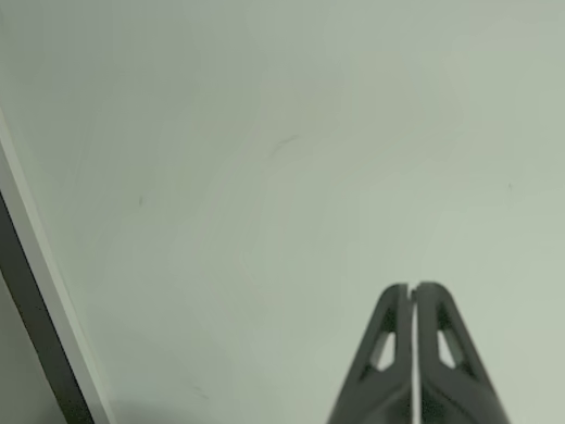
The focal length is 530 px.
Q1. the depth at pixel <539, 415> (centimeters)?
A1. About 67.0 cm.

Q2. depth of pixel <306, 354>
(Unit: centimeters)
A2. Maybe 70.4 cm.

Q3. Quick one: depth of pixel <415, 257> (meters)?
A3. 0.609 m or so.

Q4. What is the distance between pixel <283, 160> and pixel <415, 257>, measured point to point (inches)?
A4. I'd say 7.4 in.

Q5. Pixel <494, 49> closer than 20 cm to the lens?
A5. No

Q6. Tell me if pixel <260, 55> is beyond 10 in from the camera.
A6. Yes

